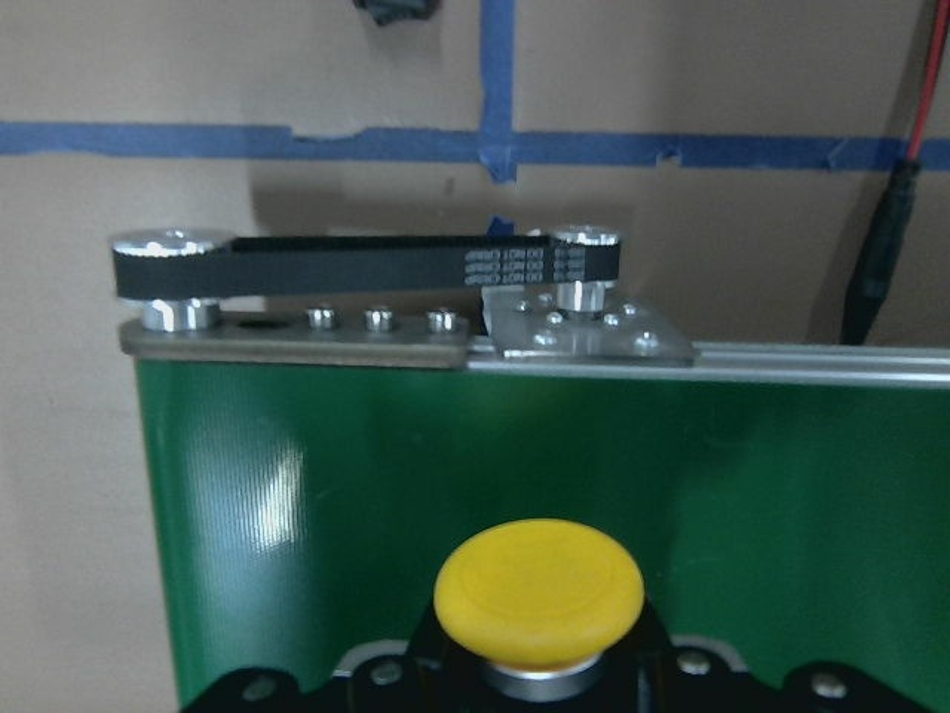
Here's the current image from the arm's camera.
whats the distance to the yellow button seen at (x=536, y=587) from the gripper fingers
About 0.040 m from the yellow button seen at (x=536, y=587).
